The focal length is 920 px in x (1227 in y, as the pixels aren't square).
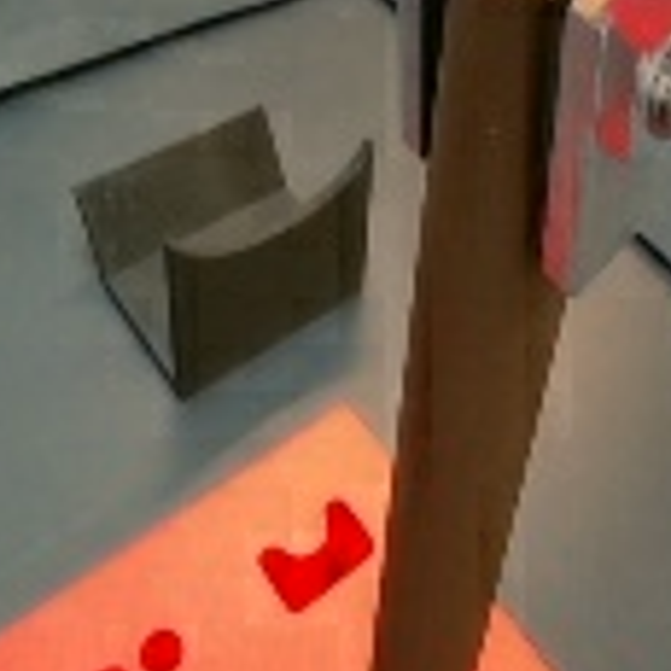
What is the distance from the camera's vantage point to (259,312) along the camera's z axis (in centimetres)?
48.2

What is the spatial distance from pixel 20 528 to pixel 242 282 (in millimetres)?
131

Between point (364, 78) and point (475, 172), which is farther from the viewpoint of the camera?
point (364, 78)

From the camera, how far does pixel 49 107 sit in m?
0.612

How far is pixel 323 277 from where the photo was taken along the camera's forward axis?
1.649 feet

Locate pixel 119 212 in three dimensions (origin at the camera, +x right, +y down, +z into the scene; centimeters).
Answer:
(-11.5, -5.0, 51.8)

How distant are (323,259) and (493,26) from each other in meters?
0.378

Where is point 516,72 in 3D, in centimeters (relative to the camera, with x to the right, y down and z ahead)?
(2.5, -2.7, 12.3)

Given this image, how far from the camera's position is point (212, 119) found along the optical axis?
0.618 m

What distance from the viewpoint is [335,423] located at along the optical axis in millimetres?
405

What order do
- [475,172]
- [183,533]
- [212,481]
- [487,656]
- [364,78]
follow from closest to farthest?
[475,172], [487,656], [183,533], [212,481], [364,78]

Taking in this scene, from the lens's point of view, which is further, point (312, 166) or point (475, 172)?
point (312, 166)

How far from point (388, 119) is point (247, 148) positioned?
11.8 cm

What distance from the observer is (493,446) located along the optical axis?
0.166 meters

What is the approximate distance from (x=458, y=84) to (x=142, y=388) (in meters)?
0.372

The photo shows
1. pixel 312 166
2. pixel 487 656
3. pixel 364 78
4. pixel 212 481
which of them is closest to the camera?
pixel 487 656

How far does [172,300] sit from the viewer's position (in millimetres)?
447

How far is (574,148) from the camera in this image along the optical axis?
12.2 centimetres

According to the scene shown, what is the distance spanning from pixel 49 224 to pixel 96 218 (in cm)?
5.1

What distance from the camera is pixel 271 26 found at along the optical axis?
68.5cm

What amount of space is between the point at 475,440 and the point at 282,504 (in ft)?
0.731

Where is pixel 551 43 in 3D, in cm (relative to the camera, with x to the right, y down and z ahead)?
(2.9, -2.9, 12.0)

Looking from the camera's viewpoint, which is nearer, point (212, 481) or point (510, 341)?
point (510, 341)
